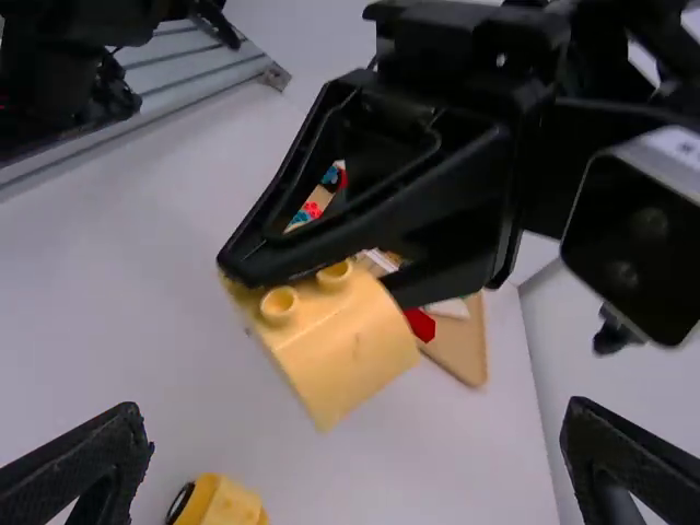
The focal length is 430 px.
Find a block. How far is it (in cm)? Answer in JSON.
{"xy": [346, 345], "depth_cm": 10.0}
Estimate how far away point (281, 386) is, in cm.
38.7
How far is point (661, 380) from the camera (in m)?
0.564
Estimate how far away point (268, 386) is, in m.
0.379
